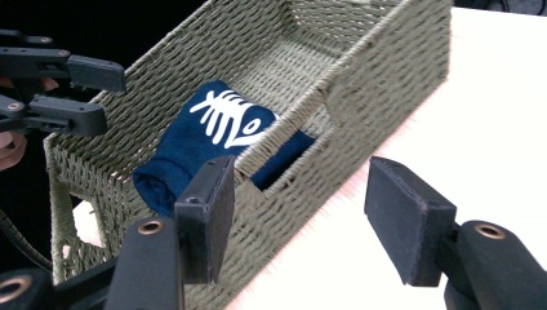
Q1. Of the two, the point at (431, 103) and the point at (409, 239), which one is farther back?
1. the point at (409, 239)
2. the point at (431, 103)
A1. 2

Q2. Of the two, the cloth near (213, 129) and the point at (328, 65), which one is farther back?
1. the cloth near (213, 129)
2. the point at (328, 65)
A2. 2

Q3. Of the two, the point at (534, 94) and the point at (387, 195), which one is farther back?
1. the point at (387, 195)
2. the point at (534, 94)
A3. 2

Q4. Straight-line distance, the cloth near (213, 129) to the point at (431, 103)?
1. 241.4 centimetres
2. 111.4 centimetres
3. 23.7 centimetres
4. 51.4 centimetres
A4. 3

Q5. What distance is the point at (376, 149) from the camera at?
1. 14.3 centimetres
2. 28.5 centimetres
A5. 2

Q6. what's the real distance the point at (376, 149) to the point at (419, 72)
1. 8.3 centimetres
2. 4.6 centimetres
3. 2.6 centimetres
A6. 1

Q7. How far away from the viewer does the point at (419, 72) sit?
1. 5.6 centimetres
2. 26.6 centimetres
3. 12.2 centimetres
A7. 2

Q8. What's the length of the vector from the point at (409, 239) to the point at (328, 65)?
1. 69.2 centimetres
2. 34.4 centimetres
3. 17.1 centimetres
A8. 2

